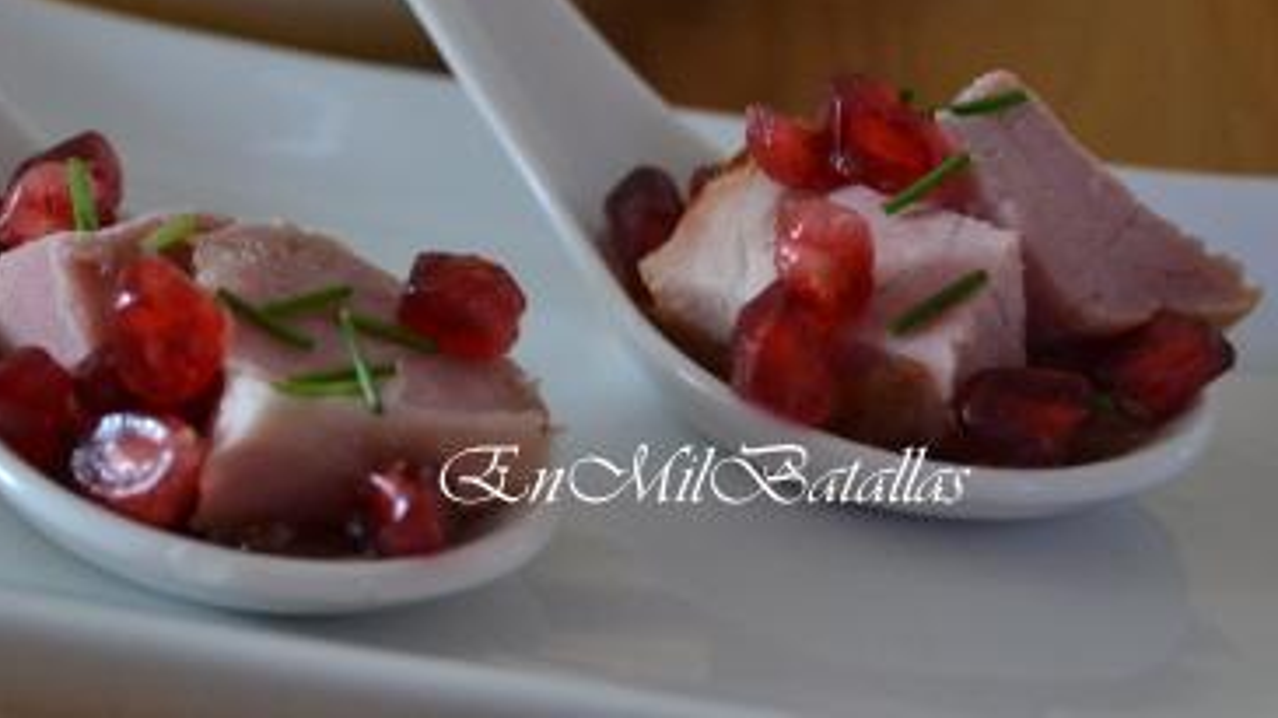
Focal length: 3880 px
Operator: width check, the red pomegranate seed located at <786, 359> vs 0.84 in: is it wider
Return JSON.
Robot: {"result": false}
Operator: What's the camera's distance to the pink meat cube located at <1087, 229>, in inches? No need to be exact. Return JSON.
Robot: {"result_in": 13}
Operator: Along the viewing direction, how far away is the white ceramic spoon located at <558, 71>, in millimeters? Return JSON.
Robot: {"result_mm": 377}
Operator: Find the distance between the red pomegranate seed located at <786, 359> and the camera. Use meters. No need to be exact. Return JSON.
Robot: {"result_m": 0.32}
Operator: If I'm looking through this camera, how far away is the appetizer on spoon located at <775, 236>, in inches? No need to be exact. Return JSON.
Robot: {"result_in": 13}
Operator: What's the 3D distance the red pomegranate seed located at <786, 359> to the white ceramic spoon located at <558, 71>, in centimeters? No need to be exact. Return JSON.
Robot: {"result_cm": 6}
